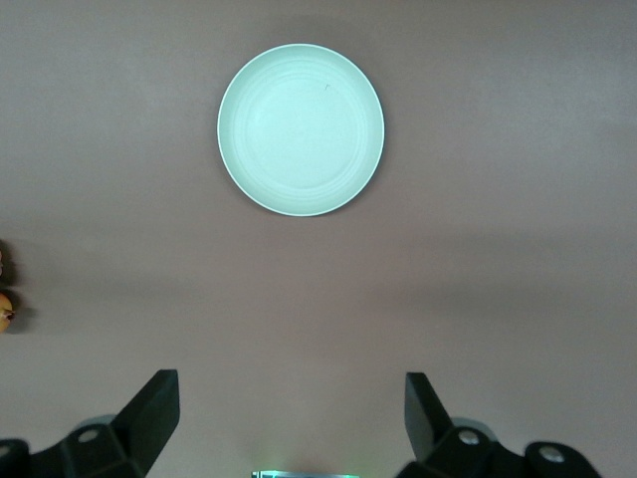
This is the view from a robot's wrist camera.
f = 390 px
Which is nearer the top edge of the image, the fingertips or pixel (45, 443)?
The fingertips are closer to the top edge than pixel (45, 443).

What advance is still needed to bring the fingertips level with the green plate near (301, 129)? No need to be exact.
Around 40 cm forward.

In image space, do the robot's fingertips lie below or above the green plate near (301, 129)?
The robot's fingertips appear below the green plate near (301, 129) in the image.

